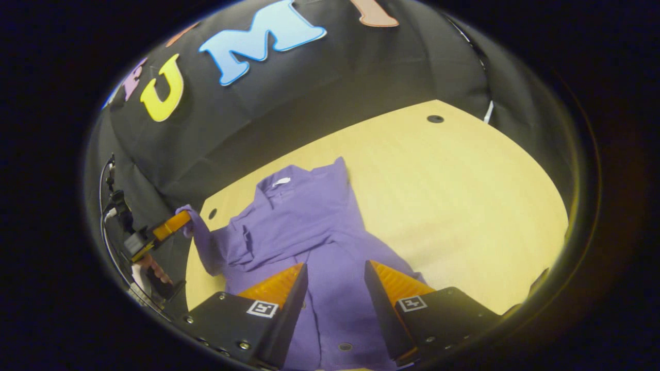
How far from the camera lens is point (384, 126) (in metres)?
0.457

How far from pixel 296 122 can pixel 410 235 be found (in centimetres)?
48.6

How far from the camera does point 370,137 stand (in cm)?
44.4

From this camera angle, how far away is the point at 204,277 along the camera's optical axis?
1.070 feet

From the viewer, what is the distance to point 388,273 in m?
0.110

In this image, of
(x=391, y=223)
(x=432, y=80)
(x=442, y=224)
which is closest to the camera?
(x=442, y=224)

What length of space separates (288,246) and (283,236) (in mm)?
35

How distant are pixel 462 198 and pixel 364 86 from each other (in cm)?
45.1

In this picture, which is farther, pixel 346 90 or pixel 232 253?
pixel 346 90

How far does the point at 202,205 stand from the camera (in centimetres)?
63.8

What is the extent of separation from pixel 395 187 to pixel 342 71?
0.410 m

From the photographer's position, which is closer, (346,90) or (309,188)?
(309,188)

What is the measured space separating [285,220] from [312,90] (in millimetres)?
423

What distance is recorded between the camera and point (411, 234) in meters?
0.223

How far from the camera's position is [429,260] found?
0.596 feet

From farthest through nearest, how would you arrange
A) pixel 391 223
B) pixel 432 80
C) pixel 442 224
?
1. pixel 432 80
2. pixel 391 223
3. pixel 442 224

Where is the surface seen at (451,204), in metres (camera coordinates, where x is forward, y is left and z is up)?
(0.220, -0.201, -0.028)

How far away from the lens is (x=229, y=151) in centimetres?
53.1

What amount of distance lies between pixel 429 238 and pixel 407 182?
0.132 m

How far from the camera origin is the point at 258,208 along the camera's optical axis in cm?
40.9

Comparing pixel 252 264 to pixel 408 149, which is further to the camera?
pixel 408 149

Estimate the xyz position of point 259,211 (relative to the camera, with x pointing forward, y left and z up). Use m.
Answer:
(0.403, 0.188, -0.063)

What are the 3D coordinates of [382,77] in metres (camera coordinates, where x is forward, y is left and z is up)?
(0.393, -0.166, 0.409)
